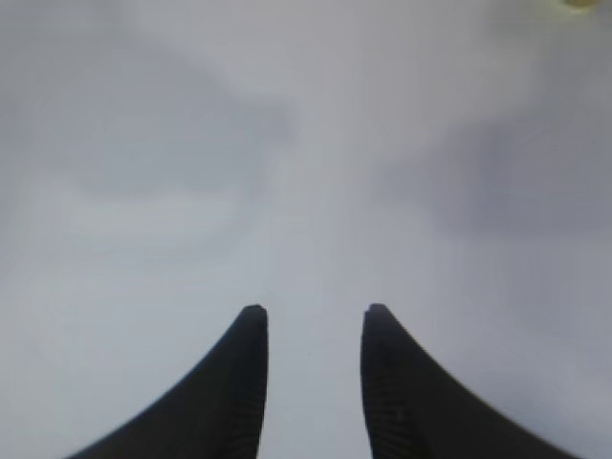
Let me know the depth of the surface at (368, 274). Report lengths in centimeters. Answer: 27.0
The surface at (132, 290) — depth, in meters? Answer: 0.258
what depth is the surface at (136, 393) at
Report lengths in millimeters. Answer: 263
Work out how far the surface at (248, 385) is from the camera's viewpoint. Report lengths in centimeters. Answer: 9.0
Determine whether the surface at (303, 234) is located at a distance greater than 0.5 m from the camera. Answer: No.
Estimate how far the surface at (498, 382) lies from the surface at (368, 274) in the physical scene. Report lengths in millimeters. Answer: 104
